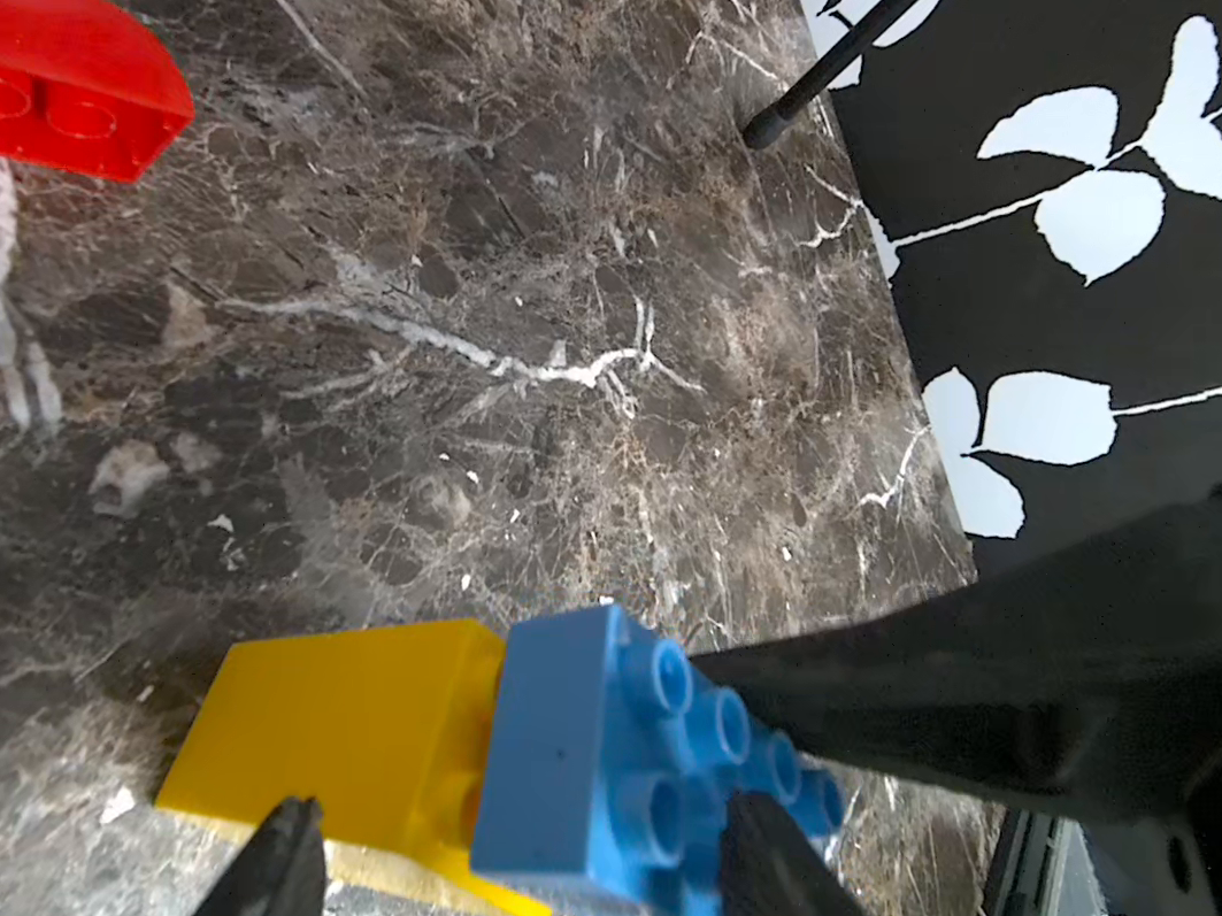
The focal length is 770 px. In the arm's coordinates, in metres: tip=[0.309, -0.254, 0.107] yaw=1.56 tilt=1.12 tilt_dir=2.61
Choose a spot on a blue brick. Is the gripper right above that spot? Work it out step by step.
Blue brick: at (627, 746)
Where the gripper would land: (512, 826)
Gap right in the picture ≈ 0.009 m
Gap up in the picture ≈ 0.008 m
Picture right, in the arm's axes = (cos(yaw), sin(yaw)) = (cos(1.56), sin(1.56)) = (0.011, 1.000)
Picture up, in the arm's axes = (-sin(yaw), cos(yaw)) = (-1.000, 0.011)
Move = gap right · picture right + gap up · picture up = 0.009 · (0.011, 1.000) + 0.008 · (-1.000, 0.011) = (-0.008, 0.009) m
New position = tip + move = (0.309, -0.254) + (-0.008, 0.009) = (0.301, -0.245) m
Length of the move = √((-0.008)² + 0.009²) = 0.012 m
Lined up (within 0.02 m)? 0.012 < 0.02, so yes
